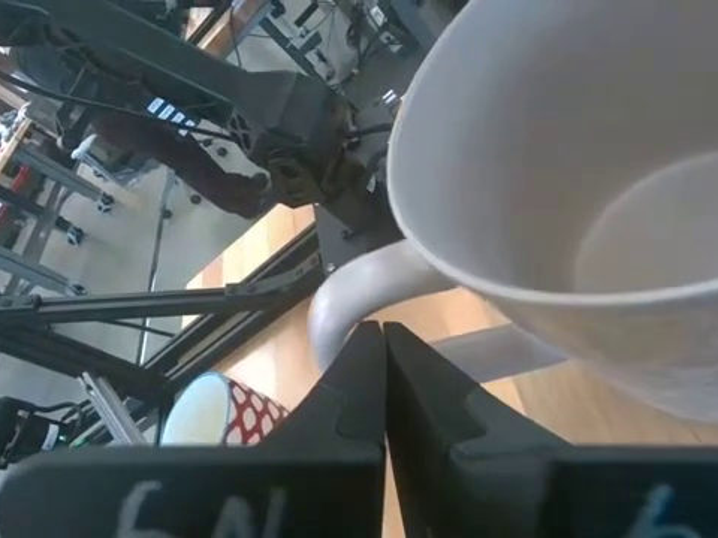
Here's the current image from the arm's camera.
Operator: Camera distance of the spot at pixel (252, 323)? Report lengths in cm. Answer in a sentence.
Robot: By my estimate, the spot at pixel (252, 323) is 54.3 cm from the camera.
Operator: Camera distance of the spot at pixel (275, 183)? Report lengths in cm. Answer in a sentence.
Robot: By my estimate, the spot at pixel (275, 183) is 40.7 cm from the camera.
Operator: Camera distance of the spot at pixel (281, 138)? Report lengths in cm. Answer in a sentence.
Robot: By my estimate, the spot at pixel (281, 138) is 36.7 cm from the camera.
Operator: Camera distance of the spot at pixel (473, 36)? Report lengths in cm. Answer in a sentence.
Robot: By my estimate, the spot at pixel (473, 36) is 13.7 cm from the camera.
